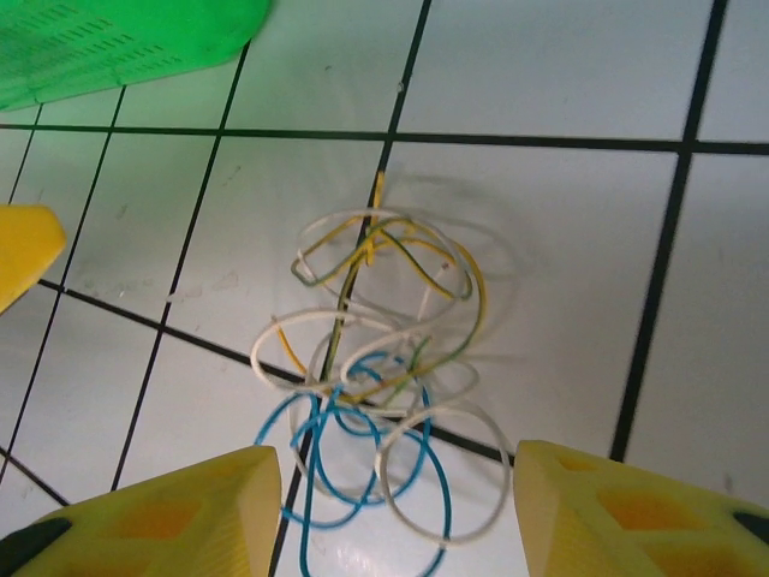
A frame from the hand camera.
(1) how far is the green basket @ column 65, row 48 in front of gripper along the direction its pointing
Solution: 18 centimetres
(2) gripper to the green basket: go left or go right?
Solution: left
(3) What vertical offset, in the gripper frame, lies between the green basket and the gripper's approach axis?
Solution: 8 centimetres up
